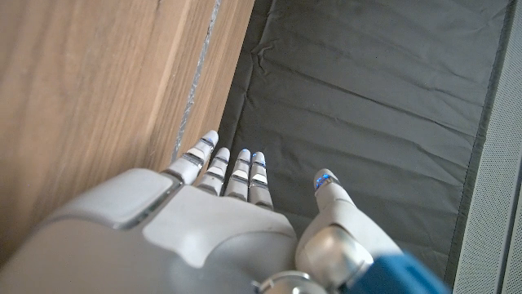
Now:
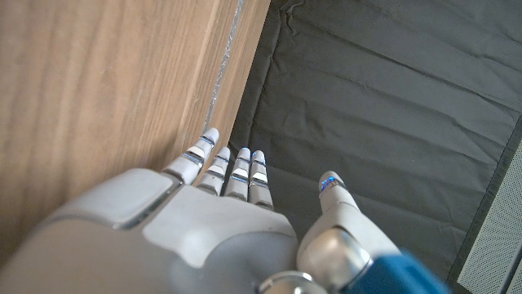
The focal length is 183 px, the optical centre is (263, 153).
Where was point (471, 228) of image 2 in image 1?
[452, 250]
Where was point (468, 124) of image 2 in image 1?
[431, 149]
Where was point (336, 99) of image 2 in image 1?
[309, 131]
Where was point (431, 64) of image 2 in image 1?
[391, 97]
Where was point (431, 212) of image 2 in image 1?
[411, 238]
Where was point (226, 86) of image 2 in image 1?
[194, 129]
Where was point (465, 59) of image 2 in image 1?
[419, 92]
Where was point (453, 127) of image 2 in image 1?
[419, 153]
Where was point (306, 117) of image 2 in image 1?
[282, 150]
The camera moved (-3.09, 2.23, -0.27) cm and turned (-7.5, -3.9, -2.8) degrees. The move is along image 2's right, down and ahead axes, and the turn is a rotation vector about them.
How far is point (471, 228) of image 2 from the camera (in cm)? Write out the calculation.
In image 1: (452, 250)
Lens distortion: small, but non-square pixels can throw off triangulation
Estimated depth ≈ 56.9 cm
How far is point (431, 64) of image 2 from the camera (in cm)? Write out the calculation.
In image 1: (391, 97)
Lens distortion: small, but non-square pixels can throw off triangulation
Estimated depth ≈ 52.5 cm
